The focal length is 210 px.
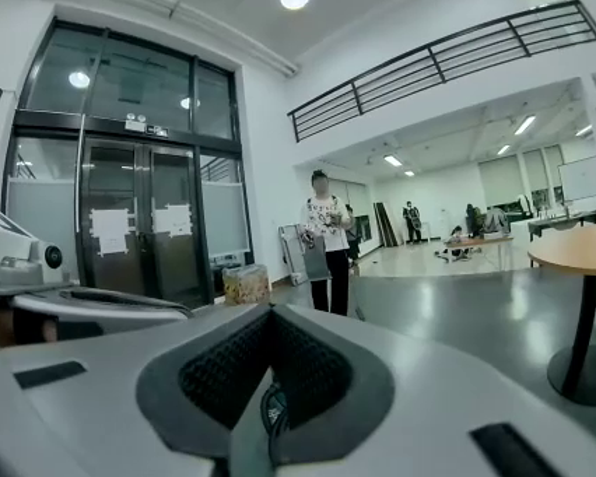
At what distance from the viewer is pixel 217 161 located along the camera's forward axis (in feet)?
11.116

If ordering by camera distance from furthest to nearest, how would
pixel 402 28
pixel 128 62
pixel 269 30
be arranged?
pixel 269 30
pixel 402 28
pixel 128 62

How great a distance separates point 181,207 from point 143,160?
88.5cm

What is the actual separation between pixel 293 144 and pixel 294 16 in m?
2.762

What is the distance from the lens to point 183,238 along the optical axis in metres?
2.856

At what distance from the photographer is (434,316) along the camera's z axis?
1.979m

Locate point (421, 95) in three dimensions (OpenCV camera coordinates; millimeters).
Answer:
(2065, -2180, 2711)

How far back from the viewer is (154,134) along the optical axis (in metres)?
2.372

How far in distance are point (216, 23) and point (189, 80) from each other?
119.0 cm

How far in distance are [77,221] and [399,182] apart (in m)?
8.672

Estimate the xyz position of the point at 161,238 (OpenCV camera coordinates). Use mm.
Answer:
(-1875, 50, 2590)

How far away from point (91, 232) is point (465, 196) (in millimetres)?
9251

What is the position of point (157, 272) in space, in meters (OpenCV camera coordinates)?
(-1.893, 0.517, 2.542)

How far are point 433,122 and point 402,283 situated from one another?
8.646ft

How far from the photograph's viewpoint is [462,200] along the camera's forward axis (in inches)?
245.79

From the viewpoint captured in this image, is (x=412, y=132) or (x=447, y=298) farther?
(x=412, y=132)

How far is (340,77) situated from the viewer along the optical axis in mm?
3541

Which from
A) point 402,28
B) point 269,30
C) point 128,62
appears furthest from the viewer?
point 269,30

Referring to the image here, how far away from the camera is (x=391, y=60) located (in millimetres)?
2837

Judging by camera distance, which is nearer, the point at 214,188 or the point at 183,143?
the point at 183,143

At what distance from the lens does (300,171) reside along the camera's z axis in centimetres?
457.9

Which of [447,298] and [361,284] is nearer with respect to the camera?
[447,298]

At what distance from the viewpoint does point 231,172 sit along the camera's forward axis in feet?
11.943
